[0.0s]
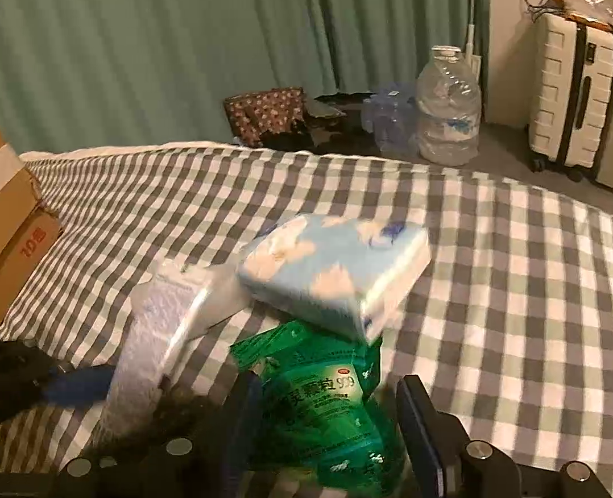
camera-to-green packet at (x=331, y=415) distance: 10.0 cm.
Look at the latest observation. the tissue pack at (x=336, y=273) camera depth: 12.5 cm.
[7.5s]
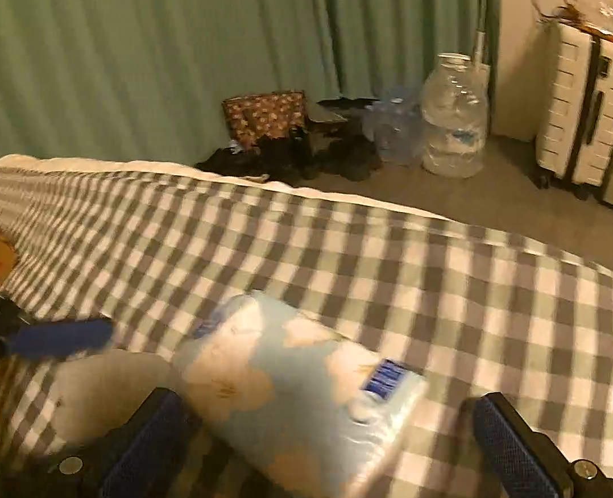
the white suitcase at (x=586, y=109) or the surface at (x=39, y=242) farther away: The white suitcase at (x=586, y=109).
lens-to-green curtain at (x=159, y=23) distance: 89.8 cm.
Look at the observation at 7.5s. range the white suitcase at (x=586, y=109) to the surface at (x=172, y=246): 124.9 cm.
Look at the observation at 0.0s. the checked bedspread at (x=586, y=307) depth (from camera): 11.8 cm.
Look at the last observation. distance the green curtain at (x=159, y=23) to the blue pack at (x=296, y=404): 123.0 cm.
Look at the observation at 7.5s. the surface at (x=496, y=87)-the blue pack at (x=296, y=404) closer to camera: The blue pack at (x=296, y=404).
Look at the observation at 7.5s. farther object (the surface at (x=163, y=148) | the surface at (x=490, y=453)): The surface at (x=163, y=148).
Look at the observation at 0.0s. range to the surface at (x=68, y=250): 25.0 cm.
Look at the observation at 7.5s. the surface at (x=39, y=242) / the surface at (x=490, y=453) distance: 30.0 cm.
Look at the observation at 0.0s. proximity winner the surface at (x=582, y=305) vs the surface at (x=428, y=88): The surface at (x=582, y=305).
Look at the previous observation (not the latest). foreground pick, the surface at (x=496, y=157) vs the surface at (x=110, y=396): The surface at (x=110, y=396).
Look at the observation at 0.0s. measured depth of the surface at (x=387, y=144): 130.2 cm.
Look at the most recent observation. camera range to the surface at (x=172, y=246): 16.7 cm.
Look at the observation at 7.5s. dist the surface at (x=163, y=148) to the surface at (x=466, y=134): 99.5 cm.
